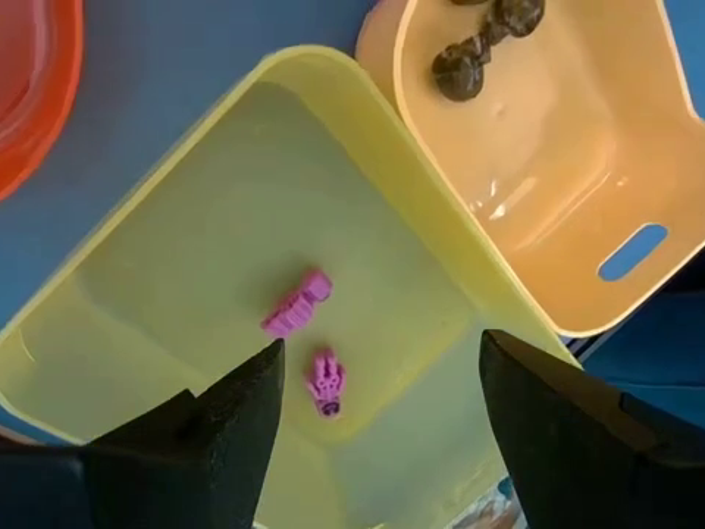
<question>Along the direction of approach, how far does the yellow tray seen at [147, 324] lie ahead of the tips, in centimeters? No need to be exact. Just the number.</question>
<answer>8</answer>
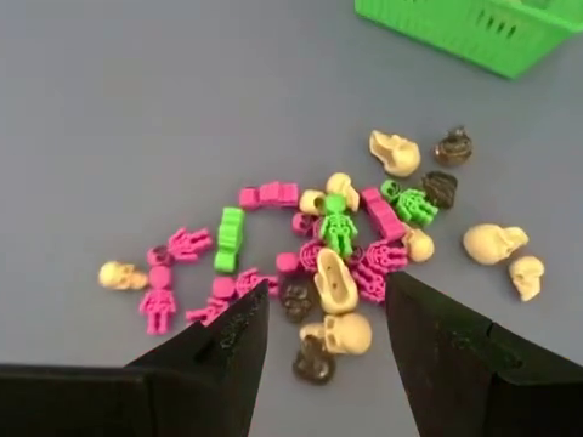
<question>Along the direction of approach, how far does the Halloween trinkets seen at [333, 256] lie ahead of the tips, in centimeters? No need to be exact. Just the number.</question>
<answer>8</answer>
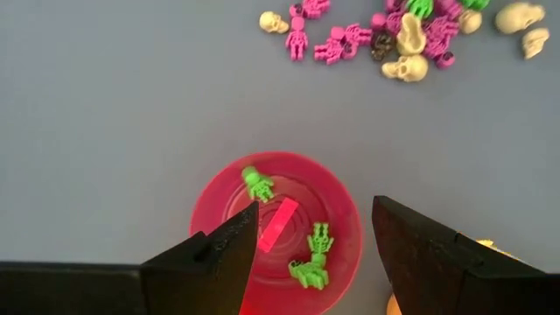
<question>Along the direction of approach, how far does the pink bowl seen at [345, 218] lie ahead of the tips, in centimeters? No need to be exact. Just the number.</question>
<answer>9</answer>
